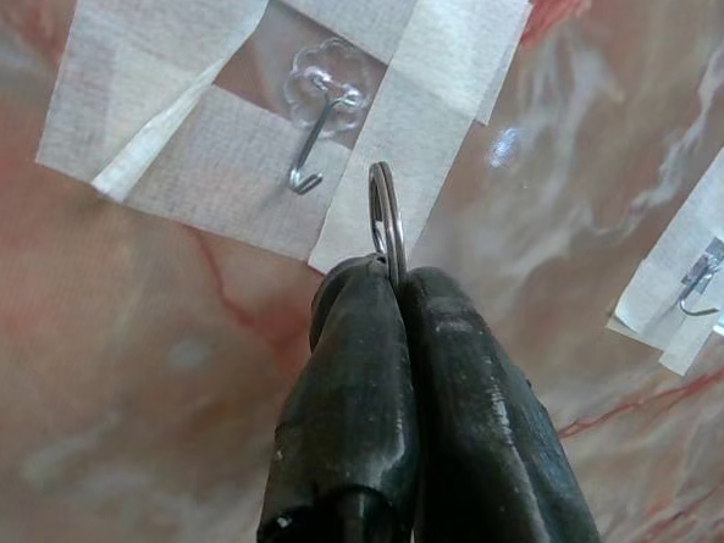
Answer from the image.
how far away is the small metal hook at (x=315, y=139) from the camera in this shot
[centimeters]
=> 12.7
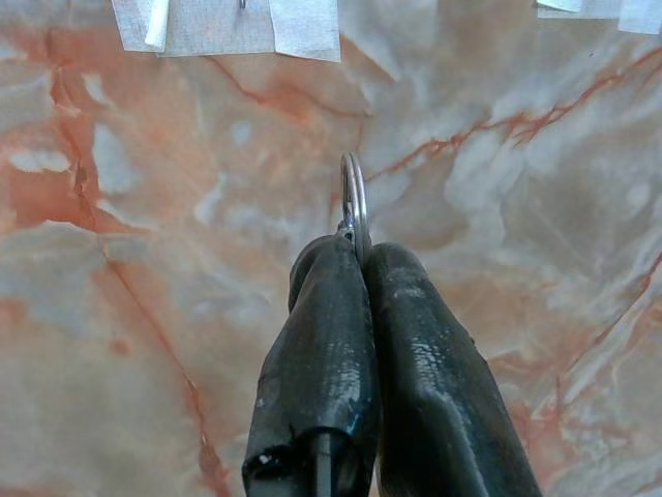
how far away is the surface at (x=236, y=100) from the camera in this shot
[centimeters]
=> 21.4
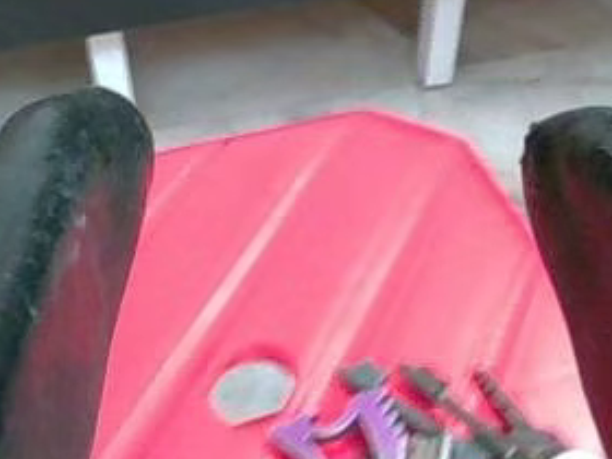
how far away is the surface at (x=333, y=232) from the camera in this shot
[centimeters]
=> 37.2
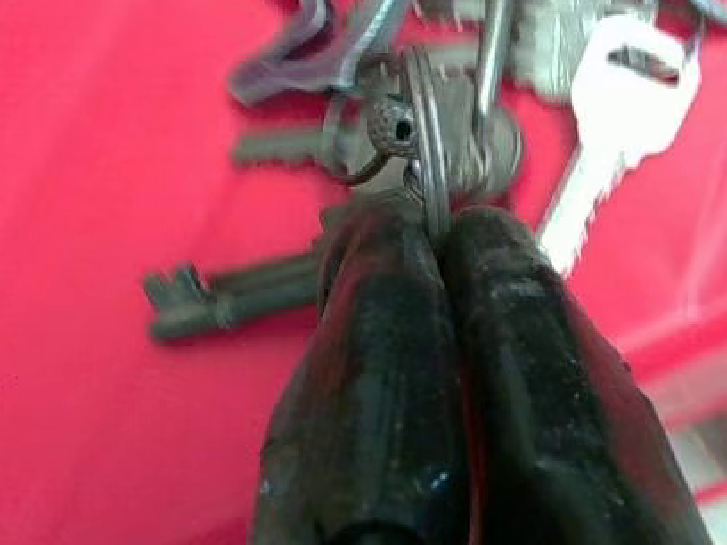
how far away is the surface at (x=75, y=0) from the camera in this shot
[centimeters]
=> 19.1
